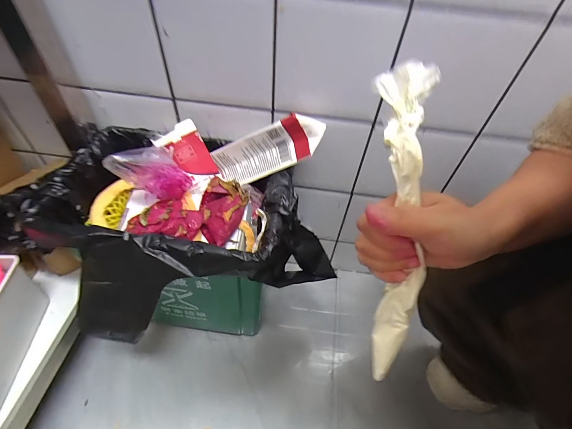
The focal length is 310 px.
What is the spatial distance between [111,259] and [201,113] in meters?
0.245

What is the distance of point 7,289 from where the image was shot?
429mm

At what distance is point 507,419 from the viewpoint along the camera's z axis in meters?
0.535

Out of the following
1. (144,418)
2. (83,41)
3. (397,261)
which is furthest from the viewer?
(144,418)

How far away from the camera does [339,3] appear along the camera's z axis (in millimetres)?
337

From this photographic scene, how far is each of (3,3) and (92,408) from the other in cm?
60.4

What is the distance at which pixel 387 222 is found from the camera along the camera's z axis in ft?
0.691

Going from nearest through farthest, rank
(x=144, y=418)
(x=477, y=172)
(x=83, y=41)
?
(x=83, y=41), (x=477, y=172), (x=144, y=418)

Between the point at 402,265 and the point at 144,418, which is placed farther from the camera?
the point at 144,418

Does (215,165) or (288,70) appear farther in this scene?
(215,165)

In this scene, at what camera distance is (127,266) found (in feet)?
1.267

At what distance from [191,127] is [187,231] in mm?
163

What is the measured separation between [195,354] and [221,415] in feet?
0.391

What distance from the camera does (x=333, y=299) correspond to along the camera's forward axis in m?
0.715

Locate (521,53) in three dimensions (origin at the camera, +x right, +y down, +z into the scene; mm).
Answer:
(277, -188, 366)

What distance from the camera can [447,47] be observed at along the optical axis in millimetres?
370

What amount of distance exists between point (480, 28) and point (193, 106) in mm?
382

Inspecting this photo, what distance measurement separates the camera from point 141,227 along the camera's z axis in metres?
0.413

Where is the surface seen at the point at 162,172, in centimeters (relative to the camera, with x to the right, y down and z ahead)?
(-17.0, -5.8, 42.9)

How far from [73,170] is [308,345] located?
52.5cm

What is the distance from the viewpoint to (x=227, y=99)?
46.0cm

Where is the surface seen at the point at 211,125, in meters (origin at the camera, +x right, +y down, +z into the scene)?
(-0.120, -0.142, 0.497)

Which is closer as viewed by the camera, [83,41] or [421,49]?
[421,49]
